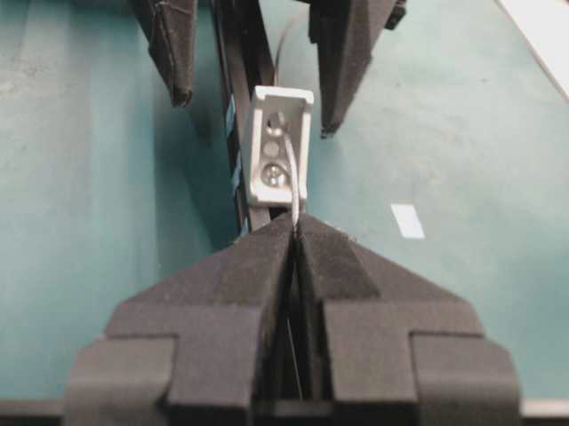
Quick check: how far is the point at (112, 228) from the point at (164, 15), in mm? Leave out the unit.
Answer:
80
Based on this photo, what's the distance between the point at (100, 200) and the point at (31, 279), in mm? Leave out the unit.
Answer:
42
Which lies at a shorter distance from the camera: the point at (112, 228) or the point at (475, 59)?
Answer:
point at (112, 228)
